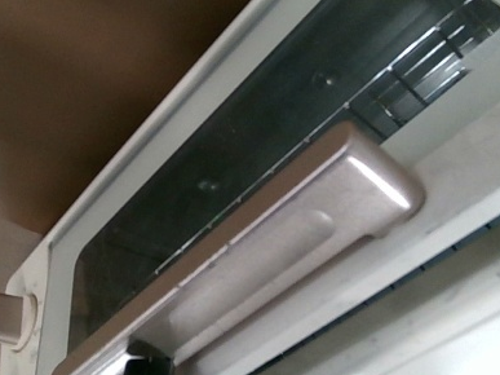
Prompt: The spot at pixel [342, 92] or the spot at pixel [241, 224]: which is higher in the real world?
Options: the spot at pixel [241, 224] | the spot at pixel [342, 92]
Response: the spot at pixel [241, 224]

